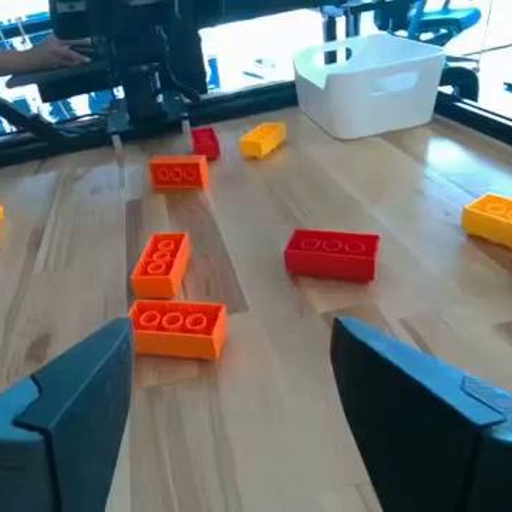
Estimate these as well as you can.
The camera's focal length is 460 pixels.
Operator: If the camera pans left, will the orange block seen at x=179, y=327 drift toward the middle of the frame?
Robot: yes
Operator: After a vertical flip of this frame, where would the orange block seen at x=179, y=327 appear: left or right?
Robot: left
